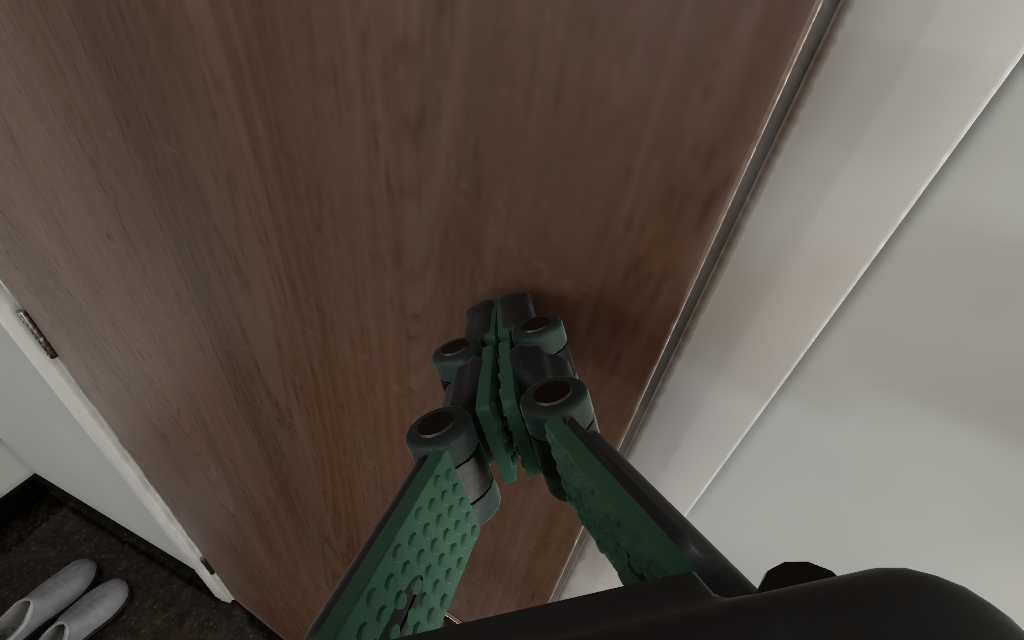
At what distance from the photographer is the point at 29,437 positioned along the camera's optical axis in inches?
46.76

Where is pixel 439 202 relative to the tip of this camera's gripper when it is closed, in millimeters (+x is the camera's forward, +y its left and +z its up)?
(16, 26, 54)

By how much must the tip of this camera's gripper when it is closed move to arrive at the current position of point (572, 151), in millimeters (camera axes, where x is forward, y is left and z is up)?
(-22, -21, 61)

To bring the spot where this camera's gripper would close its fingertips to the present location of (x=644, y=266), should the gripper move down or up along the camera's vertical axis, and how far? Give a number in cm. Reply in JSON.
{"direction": "up", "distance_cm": 2.7}

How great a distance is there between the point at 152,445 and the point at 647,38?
887 millimetres

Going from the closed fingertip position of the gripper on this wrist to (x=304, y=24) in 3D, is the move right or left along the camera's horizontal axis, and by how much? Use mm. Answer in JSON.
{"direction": "left", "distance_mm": 72}

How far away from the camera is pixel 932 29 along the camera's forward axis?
5.65 inches

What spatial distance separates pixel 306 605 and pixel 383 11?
0.95m

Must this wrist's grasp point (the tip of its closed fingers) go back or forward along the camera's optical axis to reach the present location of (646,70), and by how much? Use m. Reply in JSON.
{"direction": "back", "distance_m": 0.044}

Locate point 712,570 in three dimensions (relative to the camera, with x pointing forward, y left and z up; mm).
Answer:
(68, -28, -35)

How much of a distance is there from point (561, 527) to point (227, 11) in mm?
287

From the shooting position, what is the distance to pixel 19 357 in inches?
31.66

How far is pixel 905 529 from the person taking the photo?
272 millimetres

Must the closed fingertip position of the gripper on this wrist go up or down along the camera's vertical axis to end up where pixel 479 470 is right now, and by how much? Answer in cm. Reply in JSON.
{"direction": "down", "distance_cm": 2.6}

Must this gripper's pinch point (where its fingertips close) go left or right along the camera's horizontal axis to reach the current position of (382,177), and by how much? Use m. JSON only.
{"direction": "left", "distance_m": 0.050}

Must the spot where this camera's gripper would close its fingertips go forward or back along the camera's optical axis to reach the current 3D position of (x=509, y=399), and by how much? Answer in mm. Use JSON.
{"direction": "back", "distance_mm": 56}

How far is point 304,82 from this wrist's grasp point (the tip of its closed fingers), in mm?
129

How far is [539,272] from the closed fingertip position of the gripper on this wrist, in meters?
0.03

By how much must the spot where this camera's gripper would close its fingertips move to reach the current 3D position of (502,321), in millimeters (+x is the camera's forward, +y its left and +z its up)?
(-11, 1, 9)

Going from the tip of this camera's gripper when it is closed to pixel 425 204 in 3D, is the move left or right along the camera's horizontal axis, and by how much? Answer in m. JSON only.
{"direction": "left", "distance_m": 0.032}
